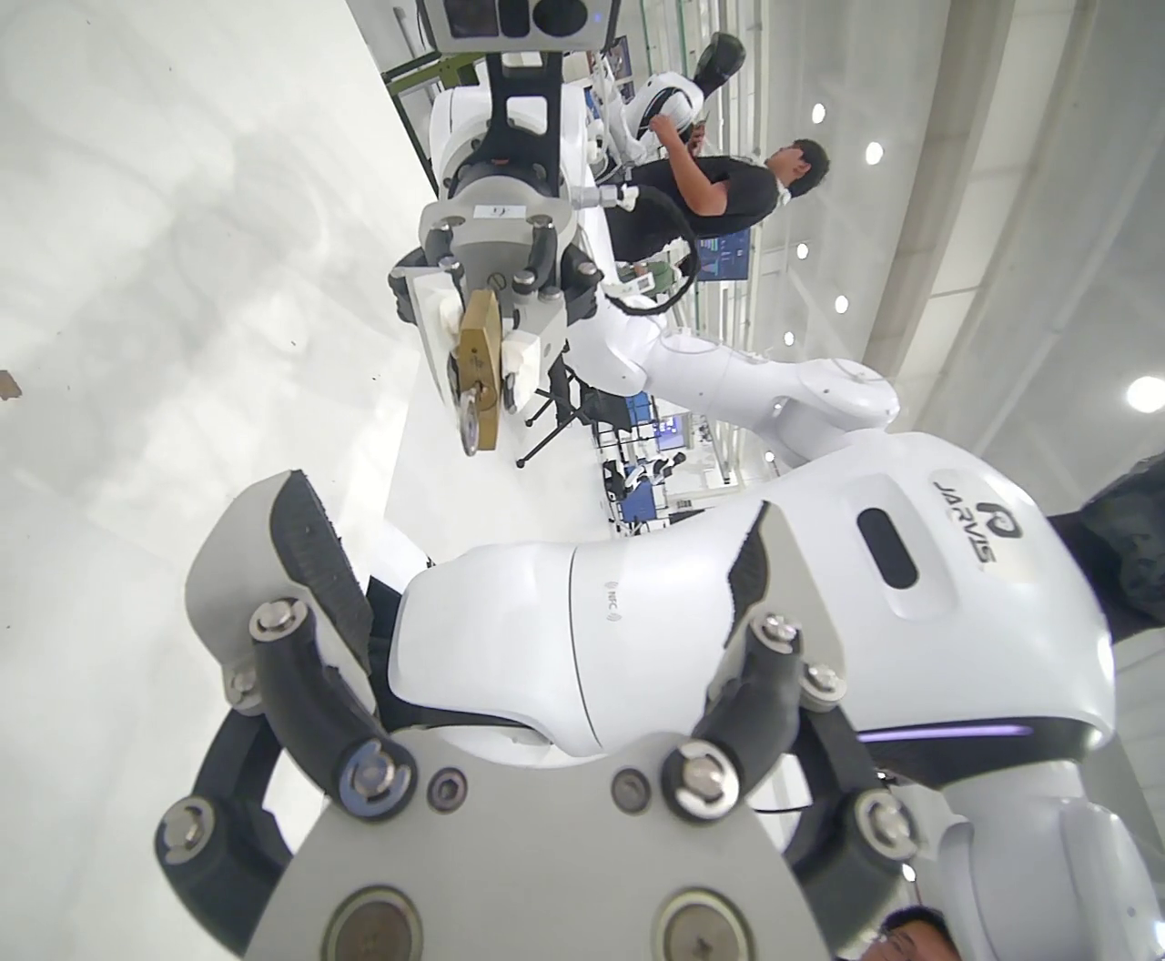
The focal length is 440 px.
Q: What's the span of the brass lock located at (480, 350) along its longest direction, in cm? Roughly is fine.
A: Approximately 5cm.
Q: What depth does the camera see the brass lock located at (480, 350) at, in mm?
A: Roughly 130mm from the viewpoint.
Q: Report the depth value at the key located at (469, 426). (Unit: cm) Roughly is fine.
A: That's 14cm.
